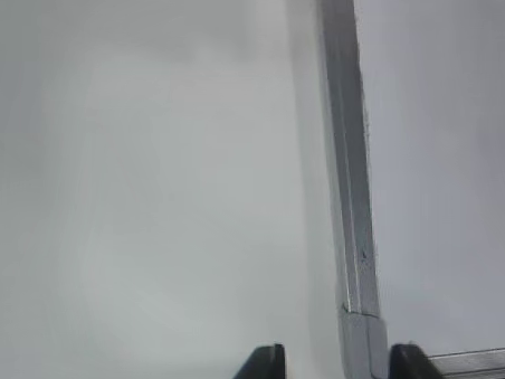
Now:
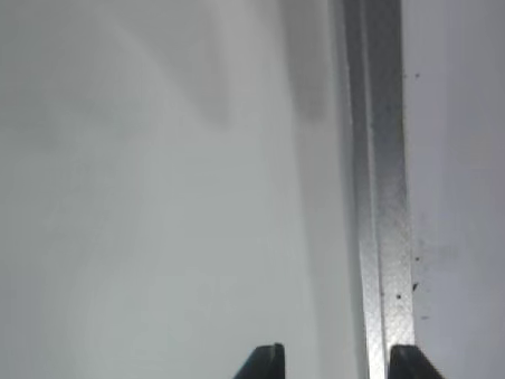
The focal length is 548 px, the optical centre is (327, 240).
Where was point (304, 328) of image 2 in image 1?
[284, 7]
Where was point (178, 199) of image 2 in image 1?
out of view
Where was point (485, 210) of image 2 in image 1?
out of view
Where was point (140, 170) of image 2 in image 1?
out of view
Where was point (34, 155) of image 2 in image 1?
out of view
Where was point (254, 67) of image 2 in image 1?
out of view
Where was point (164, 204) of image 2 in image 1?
out of view
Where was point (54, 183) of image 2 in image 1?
out of view
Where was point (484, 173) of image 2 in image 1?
out of view
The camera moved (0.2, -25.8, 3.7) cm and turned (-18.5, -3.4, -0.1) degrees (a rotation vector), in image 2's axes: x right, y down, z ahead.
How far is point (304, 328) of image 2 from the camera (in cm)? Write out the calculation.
Match in image 1: (284, 7)
Lens distortion: small
Without the rotation = (284, 7) rotated by (18.5, 3.4, 0.1) degrees = (312, -244)
Parallax in y = -244 − 328 = -572 px
Pixels from centre = -244 − 240 = -484 px
Depth = (focal length × move down − pixels from centre × move ahead) ÷ parallax = (548 × (-25.8) − (-484) × 3.7) ÷ (-572) = (-14138.4 − (-1790.8)) ÷ (-572) = -12347.6 ÷ (-572) = 21.6 cm
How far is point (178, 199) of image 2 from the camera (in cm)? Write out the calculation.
Match in image 1: out of view, so can't triangulate
Estimated depth ≈ 19.7 cm
